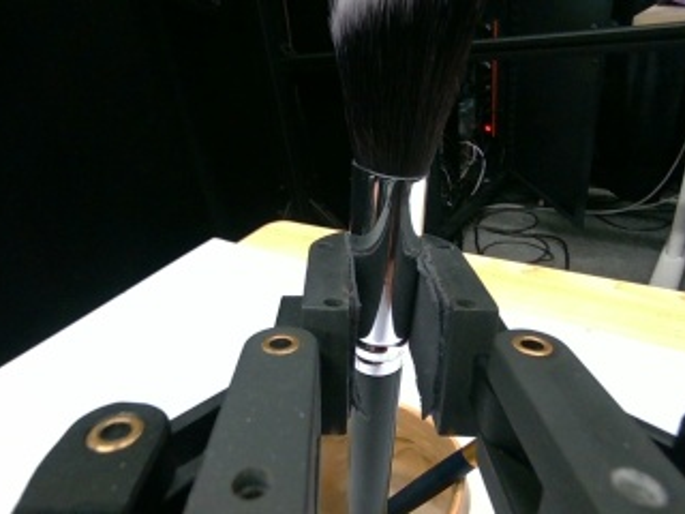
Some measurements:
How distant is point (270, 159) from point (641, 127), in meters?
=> Estimated: 1.259 meters.
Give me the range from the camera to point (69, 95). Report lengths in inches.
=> It's roughly 35.2 inches from the lens.
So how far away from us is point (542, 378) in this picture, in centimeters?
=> Looks like 6.2 centimeters.
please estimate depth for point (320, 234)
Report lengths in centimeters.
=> Around 54.8 centimeters.
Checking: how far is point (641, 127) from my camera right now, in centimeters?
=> About 158.0 centimeters.
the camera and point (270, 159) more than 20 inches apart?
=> yes
